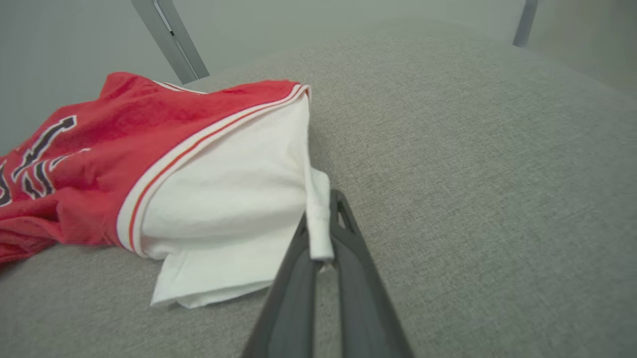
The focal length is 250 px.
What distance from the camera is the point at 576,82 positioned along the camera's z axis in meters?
0.201

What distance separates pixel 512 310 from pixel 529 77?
0.695 ft

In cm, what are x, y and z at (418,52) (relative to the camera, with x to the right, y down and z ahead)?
(11.3, -14.2, 27.4)

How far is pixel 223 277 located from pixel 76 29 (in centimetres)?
64.7

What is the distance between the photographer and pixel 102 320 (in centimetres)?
12.9

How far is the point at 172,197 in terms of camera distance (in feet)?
0.432

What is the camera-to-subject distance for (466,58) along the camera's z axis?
25.2 cm

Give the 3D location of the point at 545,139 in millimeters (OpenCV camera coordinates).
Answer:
(157, -26, 164)

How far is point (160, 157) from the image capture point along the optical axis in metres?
0.143

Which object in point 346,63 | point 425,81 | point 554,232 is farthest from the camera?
point 346,63

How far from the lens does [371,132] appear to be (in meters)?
0.191

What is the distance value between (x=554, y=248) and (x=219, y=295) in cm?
17.4

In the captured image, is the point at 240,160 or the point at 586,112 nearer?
the point at 240,160

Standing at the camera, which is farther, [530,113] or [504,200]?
[530,113]

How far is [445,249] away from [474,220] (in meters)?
0.026

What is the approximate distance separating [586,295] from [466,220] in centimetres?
5.9

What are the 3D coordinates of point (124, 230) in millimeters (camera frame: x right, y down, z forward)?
(-106, 29, 132)

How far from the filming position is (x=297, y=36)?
596mm

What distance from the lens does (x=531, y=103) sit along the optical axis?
0.191 m

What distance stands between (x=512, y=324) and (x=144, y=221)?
7.35 inches

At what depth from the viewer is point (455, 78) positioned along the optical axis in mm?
228

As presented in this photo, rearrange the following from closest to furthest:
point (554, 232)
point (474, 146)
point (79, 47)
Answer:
point (554, 232)
point (474, 146)
point (79, 47)

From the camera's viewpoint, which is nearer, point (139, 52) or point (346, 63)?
point (346, 63)
